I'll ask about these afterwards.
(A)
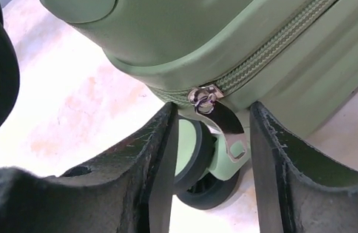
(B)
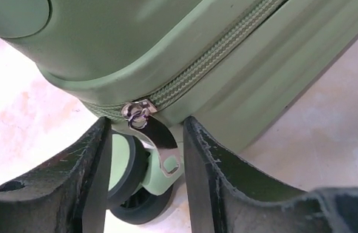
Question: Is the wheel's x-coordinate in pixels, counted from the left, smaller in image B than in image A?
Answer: yes

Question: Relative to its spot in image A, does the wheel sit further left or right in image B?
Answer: left

